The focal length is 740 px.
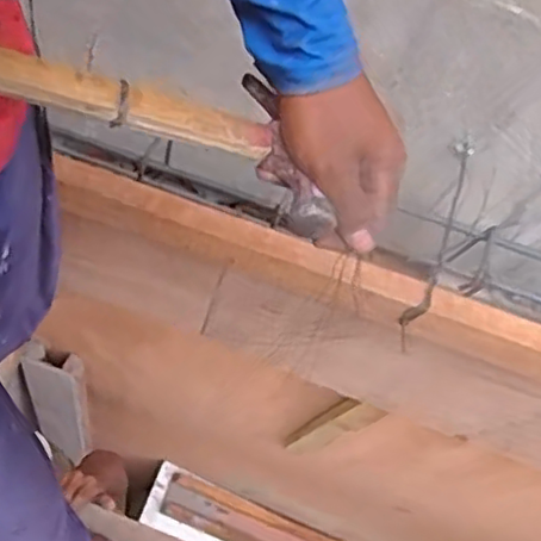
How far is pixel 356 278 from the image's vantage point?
735 mm

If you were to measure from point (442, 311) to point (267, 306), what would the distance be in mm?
219

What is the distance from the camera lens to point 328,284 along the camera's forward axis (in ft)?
2.436

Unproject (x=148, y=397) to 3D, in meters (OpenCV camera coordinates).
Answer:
(-0.314, 0.325, 1.844)

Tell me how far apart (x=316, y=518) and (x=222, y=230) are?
196.2 cm

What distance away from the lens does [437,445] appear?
1.631 m

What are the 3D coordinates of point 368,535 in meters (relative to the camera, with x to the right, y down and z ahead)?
(0.307, 0.878, 2.502)

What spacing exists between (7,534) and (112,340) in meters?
1.149

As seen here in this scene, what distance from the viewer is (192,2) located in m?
0.725

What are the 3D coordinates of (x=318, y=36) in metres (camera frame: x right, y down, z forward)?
(0.024, -0.136, 0.457)

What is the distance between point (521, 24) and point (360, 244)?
286 mm

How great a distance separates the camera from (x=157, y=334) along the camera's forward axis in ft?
5.209

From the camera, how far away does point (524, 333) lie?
2.454ft

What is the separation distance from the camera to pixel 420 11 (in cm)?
68.8

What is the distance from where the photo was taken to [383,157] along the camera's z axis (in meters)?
0.503

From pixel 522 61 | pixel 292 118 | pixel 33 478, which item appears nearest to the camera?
pixel 292 118

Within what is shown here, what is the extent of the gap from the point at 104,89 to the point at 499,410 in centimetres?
66.1

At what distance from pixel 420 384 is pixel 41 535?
20.96 inches

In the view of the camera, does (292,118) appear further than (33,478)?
No

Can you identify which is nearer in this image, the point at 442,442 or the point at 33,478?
the point at 33,478

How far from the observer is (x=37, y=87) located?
0.427 metres

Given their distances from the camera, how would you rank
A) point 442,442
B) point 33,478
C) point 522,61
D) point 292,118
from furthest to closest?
point 442,442, point 522,61, point 33,478, point 292,118
